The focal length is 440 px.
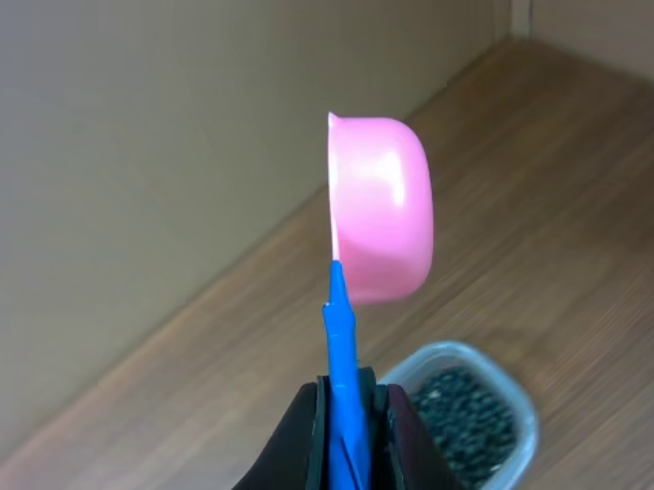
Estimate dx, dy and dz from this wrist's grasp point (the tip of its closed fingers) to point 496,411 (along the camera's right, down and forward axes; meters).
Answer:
(0.134, 0.103, 0.261)

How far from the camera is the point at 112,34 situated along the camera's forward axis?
0.38 m

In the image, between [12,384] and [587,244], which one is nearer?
[587,244]

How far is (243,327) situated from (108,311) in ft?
0.52

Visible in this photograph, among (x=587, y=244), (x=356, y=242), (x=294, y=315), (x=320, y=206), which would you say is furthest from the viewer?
(x=320, y=206)

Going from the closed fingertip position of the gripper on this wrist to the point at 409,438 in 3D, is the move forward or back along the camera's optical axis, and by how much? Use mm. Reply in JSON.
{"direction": "back", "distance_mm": 27}

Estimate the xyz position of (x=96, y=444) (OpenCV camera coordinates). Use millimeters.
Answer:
(-273, 237, 538)

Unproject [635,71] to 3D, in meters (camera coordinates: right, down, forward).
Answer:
(0.387, -0.218, 0.524)

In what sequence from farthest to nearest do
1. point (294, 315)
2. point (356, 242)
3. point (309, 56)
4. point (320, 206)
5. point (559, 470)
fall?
1. point (320, 206)
2. point (294, 315)
3. point (309, 56)
4. point (559, 470)
5. point (356, 242)

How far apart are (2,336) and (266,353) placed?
0.28 m

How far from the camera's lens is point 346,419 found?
0.08 metres

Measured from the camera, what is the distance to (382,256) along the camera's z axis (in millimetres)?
127

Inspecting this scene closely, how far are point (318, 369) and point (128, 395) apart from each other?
0.25 metres

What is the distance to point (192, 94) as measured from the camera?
0.45 m

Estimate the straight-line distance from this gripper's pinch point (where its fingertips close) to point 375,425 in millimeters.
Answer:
14

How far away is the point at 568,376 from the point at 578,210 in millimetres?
183

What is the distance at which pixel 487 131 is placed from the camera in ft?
1.85

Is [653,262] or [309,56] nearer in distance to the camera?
[653,262]

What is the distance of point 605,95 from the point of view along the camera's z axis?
0.52m

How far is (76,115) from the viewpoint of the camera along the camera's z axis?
402 millimetres

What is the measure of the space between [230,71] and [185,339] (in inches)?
12.93

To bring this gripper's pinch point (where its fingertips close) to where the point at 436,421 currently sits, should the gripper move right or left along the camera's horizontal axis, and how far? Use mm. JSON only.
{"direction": "right", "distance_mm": 88}

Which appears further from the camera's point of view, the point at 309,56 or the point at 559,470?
the point at 309,56

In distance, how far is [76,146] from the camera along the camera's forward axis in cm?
41.7

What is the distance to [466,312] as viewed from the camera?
0.45 m

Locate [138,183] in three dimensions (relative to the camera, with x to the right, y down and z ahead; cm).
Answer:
(-19.5, -6.4, 47.0)

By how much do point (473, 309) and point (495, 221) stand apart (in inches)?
4.38
